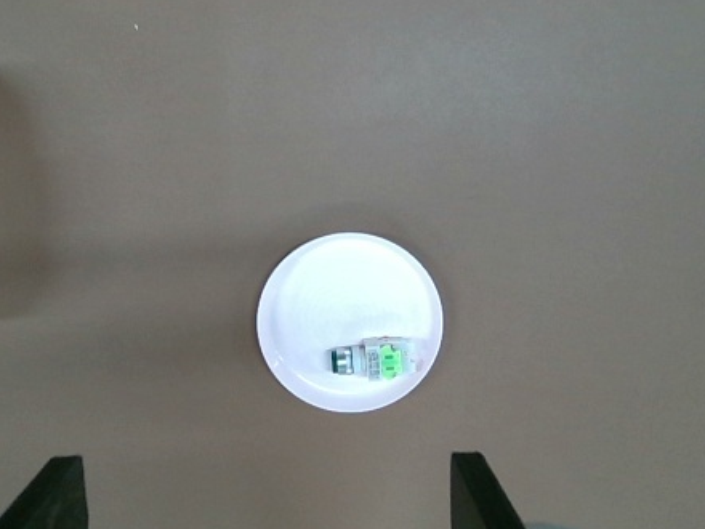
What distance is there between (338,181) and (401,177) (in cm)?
6.1

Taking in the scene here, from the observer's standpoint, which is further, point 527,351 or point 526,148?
point 527,351

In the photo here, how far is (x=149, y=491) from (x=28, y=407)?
0.519 feet

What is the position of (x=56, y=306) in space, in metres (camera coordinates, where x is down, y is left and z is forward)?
(0.044, 0.306, 0.624)

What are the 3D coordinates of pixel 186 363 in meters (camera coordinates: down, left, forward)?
(0.102, 0.173, 0.640)

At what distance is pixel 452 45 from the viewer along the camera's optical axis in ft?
1.933

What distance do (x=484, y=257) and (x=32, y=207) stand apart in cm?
45.8

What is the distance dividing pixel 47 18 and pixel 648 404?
71.7 centimetres

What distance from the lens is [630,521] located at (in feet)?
2.260

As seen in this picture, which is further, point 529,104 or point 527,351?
point 527,351

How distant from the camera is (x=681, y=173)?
2.036ft

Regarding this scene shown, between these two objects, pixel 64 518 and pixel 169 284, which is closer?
pixel 64 518

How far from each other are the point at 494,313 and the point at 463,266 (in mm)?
58

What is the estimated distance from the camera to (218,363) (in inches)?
25.24

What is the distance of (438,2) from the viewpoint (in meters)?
0.581

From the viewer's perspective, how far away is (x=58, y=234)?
2.001 feet

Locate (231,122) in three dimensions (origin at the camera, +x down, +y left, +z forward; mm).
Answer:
(-139, 118, 595)

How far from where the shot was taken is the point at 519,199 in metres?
0.620

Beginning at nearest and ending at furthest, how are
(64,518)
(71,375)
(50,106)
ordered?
(64,518) < (50,106) < (71,375)

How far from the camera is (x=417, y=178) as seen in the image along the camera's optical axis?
2.009 ft

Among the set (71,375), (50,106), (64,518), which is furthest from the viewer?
(71,375)

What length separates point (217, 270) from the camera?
622 millimetres

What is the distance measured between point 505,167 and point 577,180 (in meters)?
0.072
